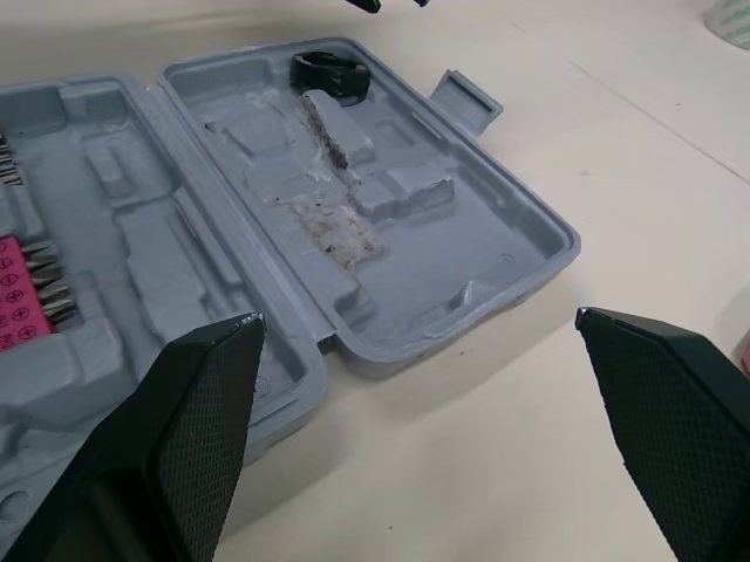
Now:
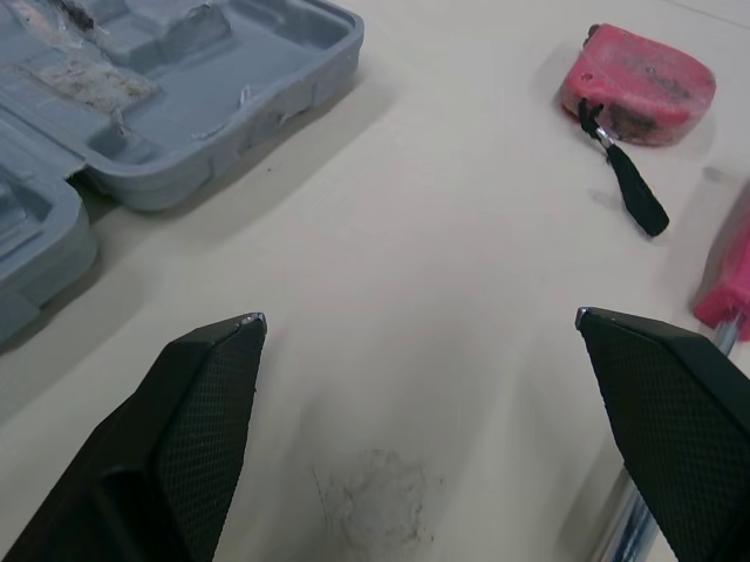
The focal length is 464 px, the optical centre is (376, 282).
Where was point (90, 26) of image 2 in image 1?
[344, 167]
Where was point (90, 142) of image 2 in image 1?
[336, 303]
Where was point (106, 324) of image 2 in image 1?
[310, 479]
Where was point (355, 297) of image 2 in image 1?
[518, 524]
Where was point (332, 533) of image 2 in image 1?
out of view
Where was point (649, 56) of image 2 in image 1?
out of view
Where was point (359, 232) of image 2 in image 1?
[530, 451]
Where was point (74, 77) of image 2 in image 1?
[323, 216]
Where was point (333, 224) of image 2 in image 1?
[509, 434]
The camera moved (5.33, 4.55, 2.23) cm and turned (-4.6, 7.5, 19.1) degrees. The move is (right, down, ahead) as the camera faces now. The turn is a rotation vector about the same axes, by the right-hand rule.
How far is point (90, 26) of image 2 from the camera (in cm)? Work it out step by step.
In image 1: (344, 167)
Lens distortion: small
Corrected for the turn = (344, 167) rotated by (4.6, -7.5, -19.1) degrees = (237, 152)
Parallax in x = 237 - 90 = 147 px
Pixels from centre = 237 - 376 = -139 px
Depth = (focal length * move right - pixels from centre * move ahead) / parallax = (464 * 5.33 - (-139) * 2.23) / 147 = (2473.12 - (-309.97)) / 147 = 2783.09 / 147 = 18.9 cm
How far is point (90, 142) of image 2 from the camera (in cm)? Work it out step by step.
In image 1: (336, 303)
Lens distortion: small
Corrected for the turn = (336, 303) rotated by (4.6, -7.5, -19.1) degrees = (278, 289)
Parallax in x = 278 - 90 = 188 px
Pixels from centre = 278 - 376 = -98 px
Depth = (focal length * move right - pixels from centre * move ahead) / parallax = (464 * 5.33 - (-98) * 2.23) / 188 = (2473.12 - (-218.54)) / 188 = 2691.66 / 188 = 14.3 cm
